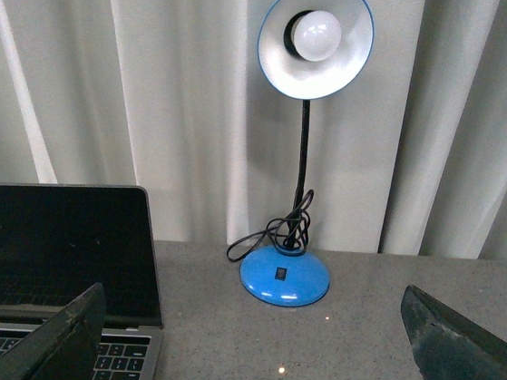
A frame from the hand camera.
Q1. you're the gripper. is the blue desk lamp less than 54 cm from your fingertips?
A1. Yes.

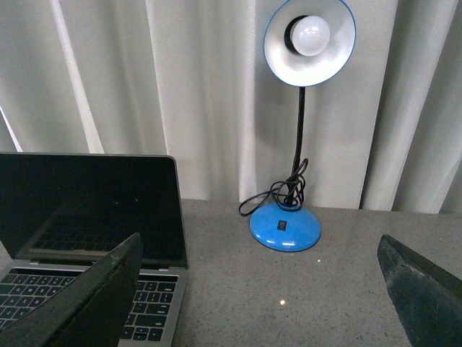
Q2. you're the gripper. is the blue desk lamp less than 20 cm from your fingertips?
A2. No.

